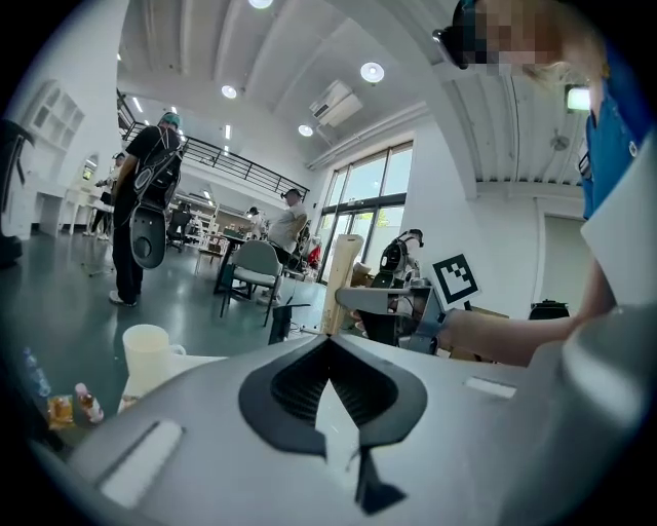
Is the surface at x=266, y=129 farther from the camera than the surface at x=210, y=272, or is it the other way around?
The surface at x=266, y=129

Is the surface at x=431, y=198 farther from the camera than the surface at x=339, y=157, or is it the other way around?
The surface at x=339, y=157

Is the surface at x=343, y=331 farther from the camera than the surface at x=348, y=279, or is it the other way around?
The surface at x=343, y=331

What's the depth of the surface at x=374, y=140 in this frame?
3.94m

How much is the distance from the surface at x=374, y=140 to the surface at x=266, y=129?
4.41m

